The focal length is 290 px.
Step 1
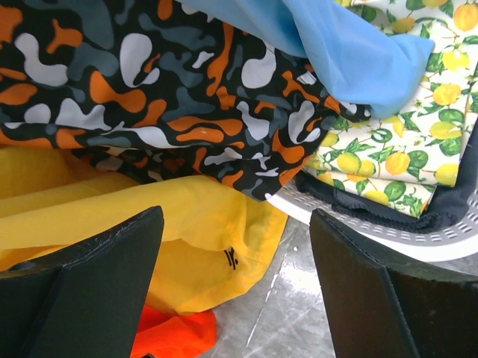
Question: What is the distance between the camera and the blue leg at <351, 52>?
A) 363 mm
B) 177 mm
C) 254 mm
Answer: C

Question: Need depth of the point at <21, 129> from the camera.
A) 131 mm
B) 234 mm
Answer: B

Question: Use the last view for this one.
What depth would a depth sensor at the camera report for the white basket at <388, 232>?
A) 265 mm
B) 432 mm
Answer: A

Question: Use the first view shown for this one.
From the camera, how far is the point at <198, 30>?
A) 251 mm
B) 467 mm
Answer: A

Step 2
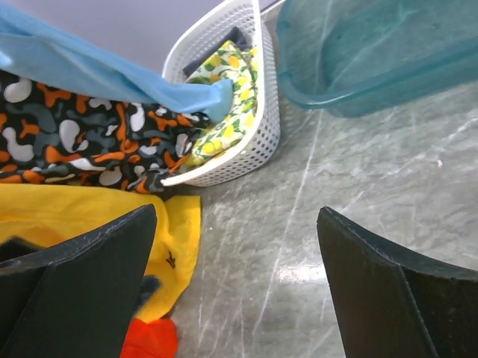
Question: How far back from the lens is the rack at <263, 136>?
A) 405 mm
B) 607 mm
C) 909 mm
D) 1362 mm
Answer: A

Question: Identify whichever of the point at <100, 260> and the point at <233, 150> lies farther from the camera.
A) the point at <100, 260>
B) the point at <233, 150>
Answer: B

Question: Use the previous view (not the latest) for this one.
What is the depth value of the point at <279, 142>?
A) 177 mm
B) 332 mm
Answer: B

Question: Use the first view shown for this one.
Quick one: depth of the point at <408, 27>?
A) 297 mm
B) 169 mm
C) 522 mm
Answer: A

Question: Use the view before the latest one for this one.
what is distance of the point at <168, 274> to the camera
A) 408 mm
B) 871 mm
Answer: A

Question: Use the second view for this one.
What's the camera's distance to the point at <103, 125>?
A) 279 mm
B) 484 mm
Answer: B

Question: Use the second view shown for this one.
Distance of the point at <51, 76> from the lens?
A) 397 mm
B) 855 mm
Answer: A

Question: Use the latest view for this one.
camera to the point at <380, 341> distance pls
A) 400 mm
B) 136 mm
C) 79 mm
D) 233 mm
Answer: C

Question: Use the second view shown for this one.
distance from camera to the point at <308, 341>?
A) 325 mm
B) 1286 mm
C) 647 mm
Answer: A

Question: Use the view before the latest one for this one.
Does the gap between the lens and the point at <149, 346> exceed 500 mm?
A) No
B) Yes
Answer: A

